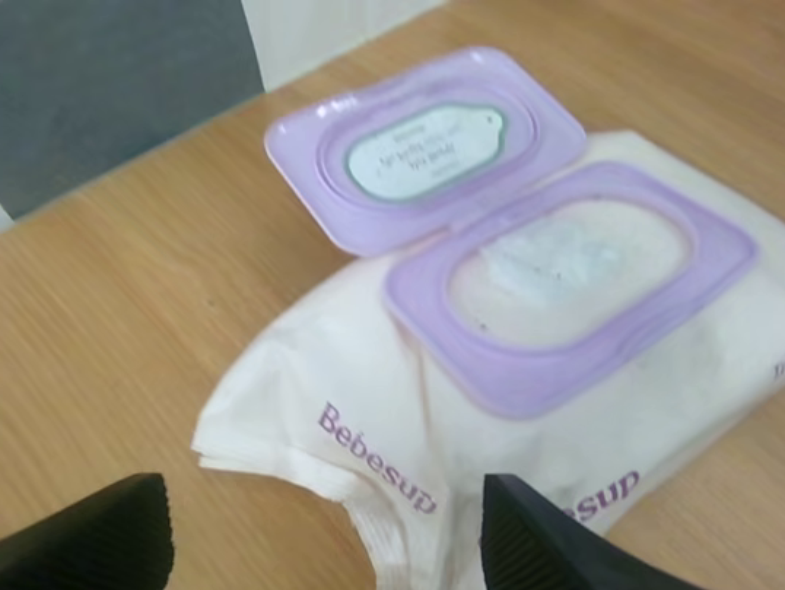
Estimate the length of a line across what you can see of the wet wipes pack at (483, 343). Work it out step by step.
True span ≈ 16.6 cm
Endpoints: (274, 125), (635, 501)
Span in pixels = √((635 - 274)² + (501 - 125)²) = 521 px
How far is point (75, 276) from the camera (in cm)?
26.3
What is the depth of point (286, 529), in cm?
20.7
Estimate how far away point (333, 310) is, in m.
0.17
